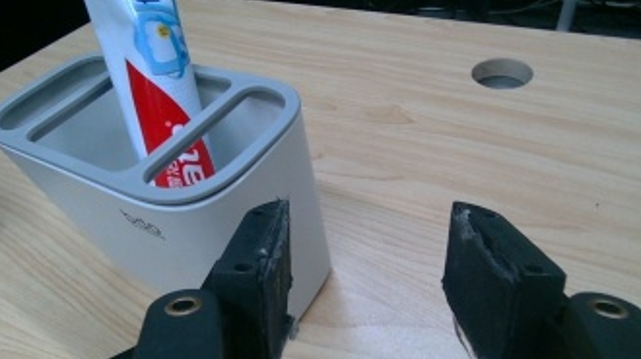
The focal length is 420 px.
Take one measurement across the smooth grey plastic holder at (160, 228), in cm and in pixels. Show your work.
Real size ≈ 13.9 cm
Edges: (0, 146), (317, 204)
Size in the image = √((317 - 0)² + (204 - 146)²) = 322 px
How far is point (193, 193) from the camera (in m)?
0.14
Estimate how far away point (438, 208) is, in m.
0.27
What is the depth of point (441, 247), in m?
0.25
